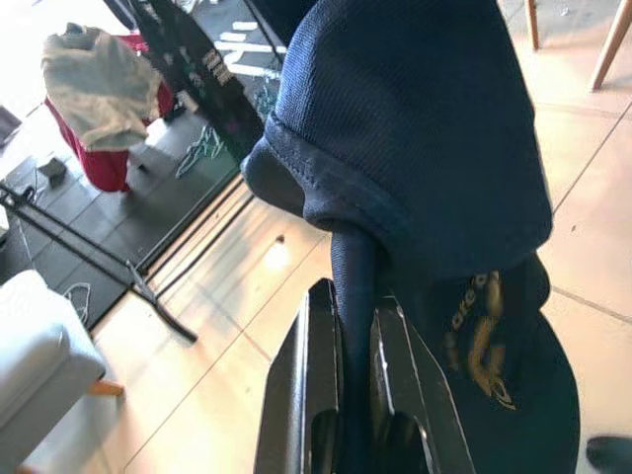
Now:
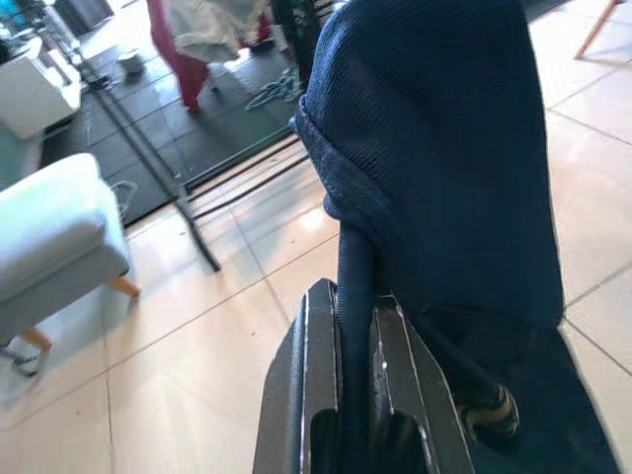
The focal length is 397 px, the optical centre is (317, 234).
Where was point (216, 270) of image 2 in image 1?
[193, 340]
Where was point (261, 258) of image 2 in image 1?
[233, 314]
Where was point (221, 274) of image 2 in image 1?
[199, 342]
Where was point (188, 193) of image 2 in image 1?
[142, 275]
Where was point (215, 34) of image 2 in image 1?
[118, 123]
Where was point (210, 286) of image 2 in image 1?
[192, 358]
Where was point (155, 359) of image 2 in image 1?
[159, 451]
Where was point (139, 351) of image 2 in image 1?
[140, 448]
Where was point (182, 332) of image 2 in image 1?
[177, 414]
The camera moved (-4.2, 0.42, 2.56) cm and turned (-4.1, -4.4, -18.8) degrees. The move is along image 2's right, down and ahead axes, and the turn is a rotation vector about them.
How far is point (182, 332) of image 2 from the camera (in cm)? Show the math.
Match in image 1: (177, 414)
Lens distortion: small
Without the rotation = (177, 414) rotated by (4.1, 4.4, 18.8) degrees = (170, 330)
Shift in x = 170 − 182 = -12 px
Pixels from centre = 170 − 317 = -147 px
Depth = (focal length × move right − pixels from centre × move ahead) / shift = (397 × (-4.2) − (-147) × 2.56) / (-12) = (-1667.4 − (-376.32)) / (-12) = -1291.08 / (-12) = 107.6 cm
